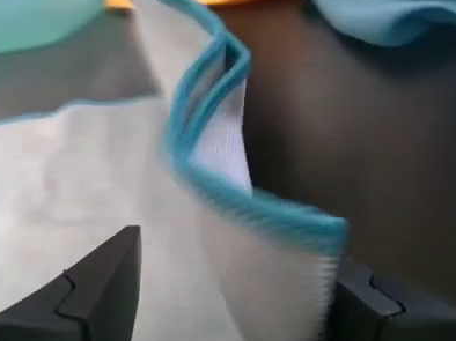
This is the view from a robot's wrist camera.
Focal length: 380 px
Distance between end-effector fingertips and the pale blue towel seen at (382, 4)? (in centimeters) The gap is 20.2 cm.
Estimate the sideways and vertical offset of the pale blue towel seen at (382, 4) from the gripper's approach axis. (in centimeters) The gripper should go 11.4 cm to the right and 7.8 cm up.
